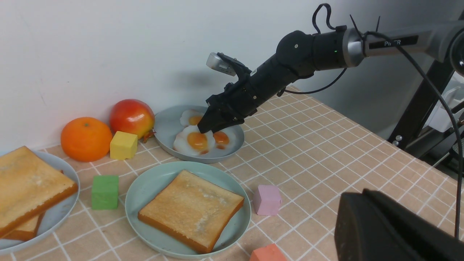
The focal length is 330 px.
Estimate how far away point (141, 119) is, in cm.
58.6
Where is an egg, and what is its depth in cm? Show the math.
Position in the image: (194, 143)
Edge pixels: (176, 135), (212, 148)
Apparent size = √((212 − 176)² + (148 − 135)²) = 38 px
Actual size ≈ 7.5 cm
Distance from the camera = focal length × actual size ÷ apparent size = 330 × 7.5 ÷ 38 = 65.1 cm
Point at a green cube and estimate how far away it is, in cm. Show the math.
Position in the image: (105, 186)
Edge pixels: (104, 175), (104, 209)
Apparent size = 209 − 175 = 34 px
Actual size ≈ 4.9 cm
Distance from the camera = focal length × actual size ÷ apparent size = 330 × 4.9 ÷ 34 = 47.6 cm
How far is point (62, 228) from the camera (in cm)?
44.4
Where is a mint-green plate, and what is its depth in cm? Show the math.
Position in the image: (152, 181)
Edge pixels: (125, 210), (251, 210)
Apparent size = 251 − 125 = 126 px
Actual size ≈ 19.1 cm
Distance from the camera = focal length × actual size ÷ apparent size = 330 × 19.1 ÷ 126 = 50.0 cm
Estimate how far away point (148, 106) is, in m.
0.624
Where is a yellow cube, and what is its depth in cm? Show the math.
Position in the image: (123, 145)
Edge pixels: (121, 159), (125, 132)
Apparent size = √((125 − 121)² + (159 − 132)²) = 27 px
Actual size ≈ 4.8 cm
Distance from the camera = focal length × actual size ÷ apparent size = 330 × 4.8 ÷ 27 = 58.7 cm
